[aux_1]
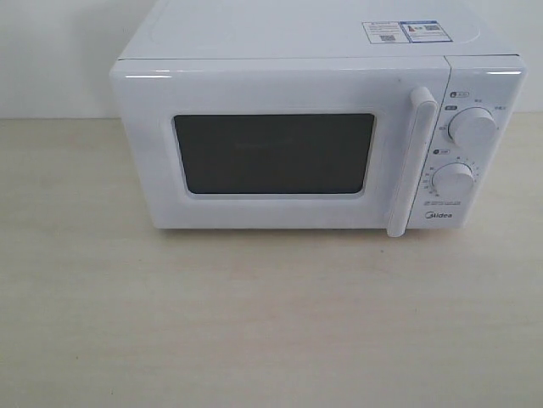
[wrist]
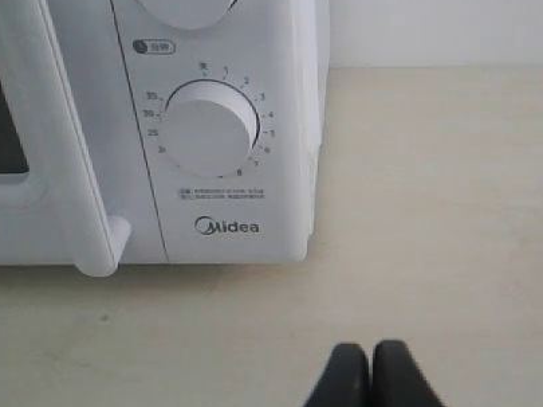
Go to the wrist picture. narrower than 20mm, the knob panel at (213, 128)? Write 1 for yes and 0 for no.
0
